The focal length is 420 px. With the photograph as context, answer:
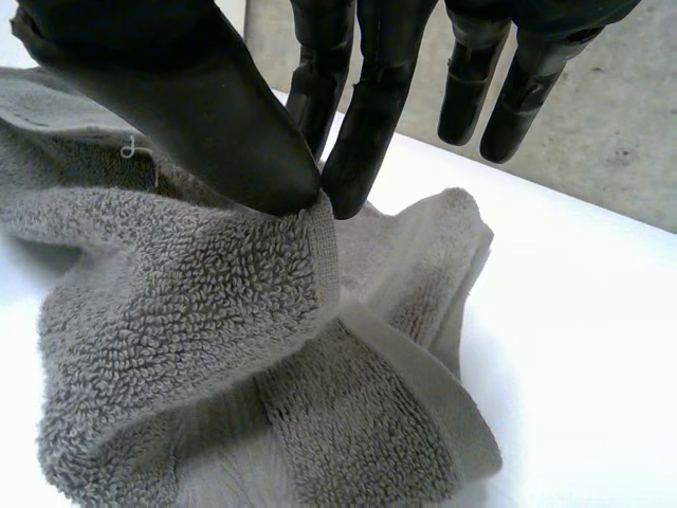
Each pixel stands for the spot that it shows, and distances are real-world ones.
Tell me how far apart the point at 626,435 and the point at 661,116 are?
1.477 ft

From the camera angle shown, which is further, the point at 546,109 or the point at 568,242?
the point at 546,109

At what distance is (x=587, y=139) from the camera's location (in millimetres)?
582

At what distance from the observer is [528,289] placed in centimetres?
37.9

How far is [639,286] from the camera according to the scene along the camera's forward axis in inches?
16.35

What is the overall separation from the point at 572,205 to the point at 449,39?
32.4cm

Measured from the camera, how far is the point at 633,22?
51.7 centimetres

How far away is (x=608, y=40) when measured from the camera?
0.537m

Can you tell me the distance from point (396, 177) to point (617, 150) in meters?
0.307

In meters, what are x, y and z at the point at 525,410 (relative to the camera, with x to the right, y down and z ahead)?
(0.124, 0.104, 0.269)

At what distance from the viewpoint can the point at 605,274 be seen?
42.5 cm

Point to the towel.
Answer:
[190,349]

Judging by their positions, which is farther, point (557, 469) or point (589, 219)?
point (589, 219)

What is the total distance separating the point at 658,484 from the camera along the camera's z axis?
244mm

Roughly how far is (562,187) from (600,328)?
0.334m

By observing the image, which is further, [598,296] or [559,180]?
[559,180]

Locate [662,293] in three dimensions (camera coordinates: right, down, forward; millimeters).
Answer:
(326, 43, 410)

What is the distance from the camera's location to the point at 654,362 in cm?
32.5
